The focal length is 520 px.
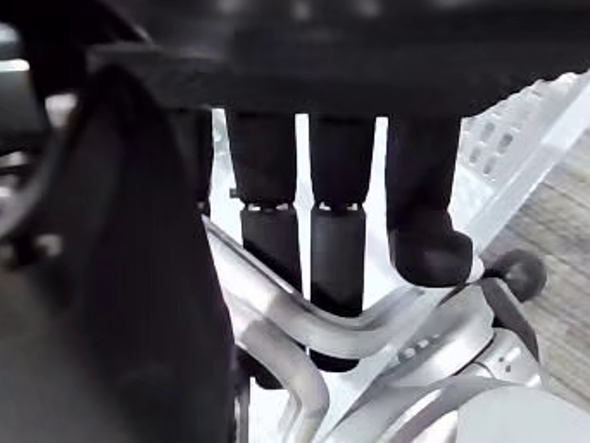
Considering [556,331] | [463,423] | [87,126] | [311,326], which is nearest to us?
[87,126]

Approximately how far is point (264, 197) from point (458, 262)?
0.05 meters

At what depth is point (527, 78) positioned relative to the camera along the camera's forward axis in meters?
0.06

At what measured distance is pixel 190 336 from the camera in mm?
63

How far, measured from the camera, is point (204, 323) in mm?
66

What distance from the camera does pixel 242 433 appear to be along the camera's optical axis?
0.12 metres

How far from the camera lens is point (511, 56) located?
5.8cm

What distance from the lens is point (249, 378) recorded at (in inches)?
4.78

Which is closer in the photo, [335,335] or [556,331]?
[335,335]

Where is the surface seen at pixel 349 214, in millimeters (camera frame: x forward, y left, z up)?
(126, -13, 2)

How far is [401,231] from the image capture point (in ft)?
0.39

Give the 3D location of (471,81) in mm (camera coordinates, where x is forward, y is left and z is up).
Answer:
(64, -23, 18)

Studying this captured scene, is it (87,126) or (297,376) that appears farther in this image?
(297,376)

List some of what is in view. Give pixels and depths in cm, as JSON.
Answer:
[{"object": "basket handle", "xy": [397, 305], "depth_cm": 12.7}]

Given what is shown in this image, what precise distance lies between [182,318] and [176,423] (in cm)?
1.3

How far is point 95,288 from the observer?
0.05 m

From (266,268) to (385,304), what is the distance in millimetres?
31
